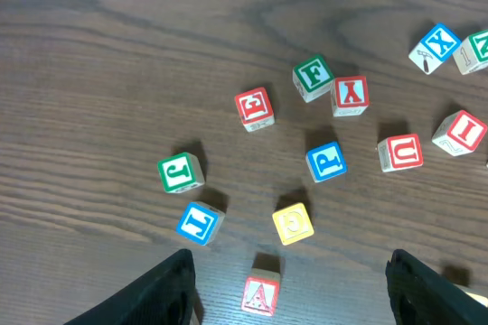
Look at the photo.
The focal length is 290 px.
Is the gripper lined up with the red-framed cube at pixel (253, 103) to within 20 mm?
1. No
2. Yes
1.

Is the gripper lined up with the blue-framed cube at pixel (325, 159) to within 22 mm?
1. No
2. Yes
1.

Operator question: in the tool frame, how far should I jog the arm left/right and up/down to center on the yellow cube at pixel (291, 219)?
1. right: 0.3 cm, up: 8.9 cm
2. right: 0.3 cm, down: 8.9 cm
2.

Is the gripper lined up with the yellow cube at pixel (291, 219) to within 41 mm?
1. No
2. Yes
1.

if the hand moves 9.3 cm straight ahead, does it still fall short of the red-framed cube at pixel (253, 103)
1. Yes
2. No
1.

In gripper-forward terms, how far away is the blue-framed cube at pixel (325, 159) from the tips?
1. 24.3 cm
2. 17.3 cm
2.

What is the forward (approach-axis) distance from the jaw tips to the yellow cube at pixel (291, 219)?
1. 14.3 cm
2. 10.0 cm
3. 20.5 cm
1.

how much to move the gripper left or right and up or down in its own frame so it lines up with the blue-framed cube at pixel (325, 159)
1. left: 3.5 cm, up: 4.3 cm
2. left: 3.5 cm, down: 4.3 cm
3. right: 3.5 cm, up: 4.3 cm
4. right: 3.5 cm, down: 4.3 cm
4.

